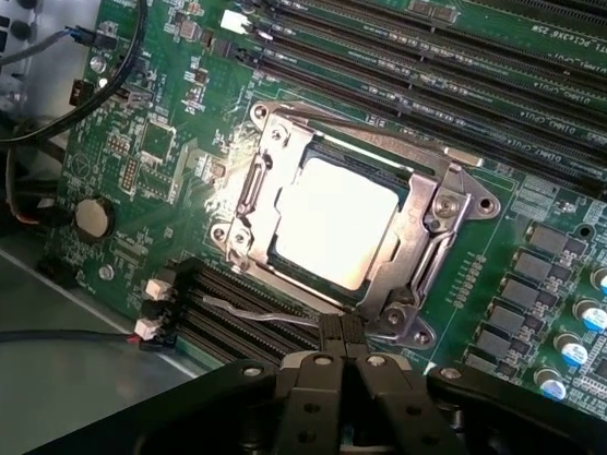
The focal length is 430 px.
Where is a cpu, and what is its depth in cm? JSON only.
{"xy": [334, 224], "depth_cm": 16.3}
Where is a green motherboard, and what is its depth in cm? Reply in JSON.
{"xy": [155, 150], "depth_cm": 19.6}
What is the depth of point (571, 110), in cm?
13.7
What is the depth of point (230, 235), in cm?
18.3
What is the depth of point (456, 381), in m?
0.097
